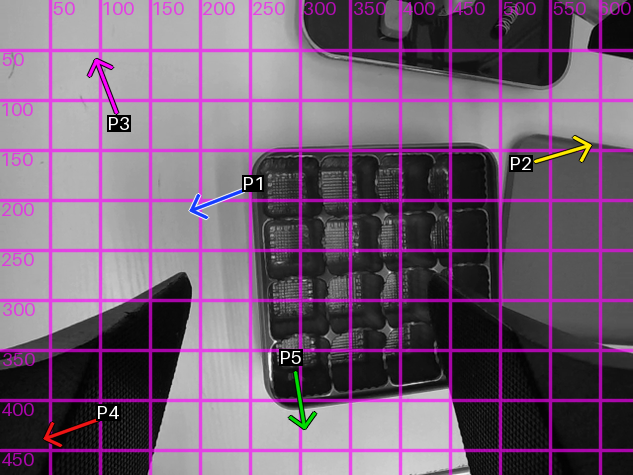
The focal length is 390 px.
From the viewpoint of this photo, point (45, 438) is 7.0 centimeters away.
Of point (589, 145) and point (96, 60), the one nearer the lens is point (96, 60).
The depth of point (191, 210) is 30.5 centimeters.
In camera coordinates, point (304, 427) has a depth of 33.0 centimeters.
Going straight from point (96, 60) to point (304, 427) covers 33.4 centimeters.
